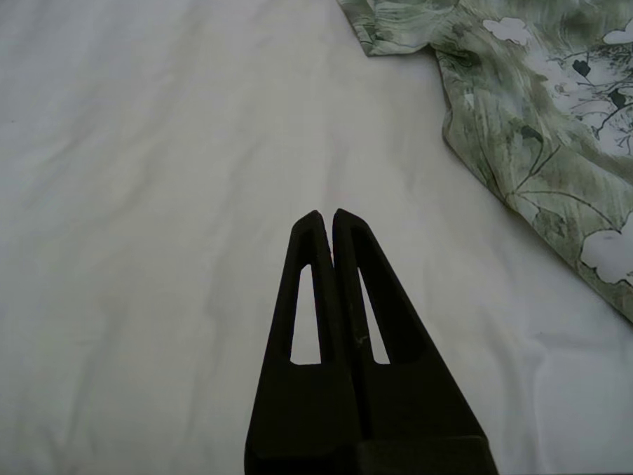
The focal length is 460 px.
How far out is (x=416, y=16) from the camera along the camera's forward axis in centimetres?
36.1

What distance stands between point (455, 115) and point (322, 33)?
126mm

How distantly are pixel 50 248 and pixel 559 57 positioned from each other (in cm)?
41.2

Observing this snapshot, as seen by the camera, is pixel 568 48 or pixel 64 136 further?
pixel 568 48

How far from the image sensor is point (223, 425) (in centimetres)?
23.0

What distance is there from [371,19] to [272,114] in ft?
0.398

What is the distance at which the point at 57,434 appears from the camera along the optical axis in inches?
8.72

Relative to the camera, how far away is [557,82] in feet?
1.216

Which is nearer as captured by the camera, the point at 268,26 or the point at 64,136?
the point at 64,136

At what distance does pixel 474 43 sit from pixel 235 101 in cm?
17.6

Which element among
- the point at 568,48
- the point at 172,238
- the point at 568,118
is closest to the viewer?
the point at 172,238

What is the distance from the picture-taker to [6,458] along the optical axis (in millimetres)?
216

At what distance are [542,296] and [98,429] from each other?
0.826 ft

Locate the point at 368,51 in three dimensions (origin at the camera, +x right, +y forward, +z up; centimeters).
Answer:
(3.9, 35.4, 14.1)

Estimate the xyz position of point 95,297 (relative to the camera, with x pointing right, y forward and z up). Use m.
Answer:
(-0.126, 0.253, -0.034)

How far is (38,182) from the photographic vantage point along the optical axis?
11.22 inches

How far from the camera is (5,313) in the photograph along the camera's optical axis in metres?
0.245

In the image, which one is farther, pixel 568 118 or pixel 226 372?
pixel 568 118

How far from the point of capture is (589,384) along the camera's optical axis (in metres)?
0.247

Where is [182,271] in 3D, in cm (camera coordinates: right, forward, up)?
(-7.8, 26.2, -2.0)

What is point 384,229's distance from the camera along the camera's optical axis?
281 millimetres

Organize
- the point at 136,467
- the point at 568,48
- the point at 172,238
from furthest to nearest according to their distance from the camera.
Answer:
the point at 568,48
the point at 172,238
the point at 136,467

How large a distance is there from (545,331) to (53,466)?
267mm
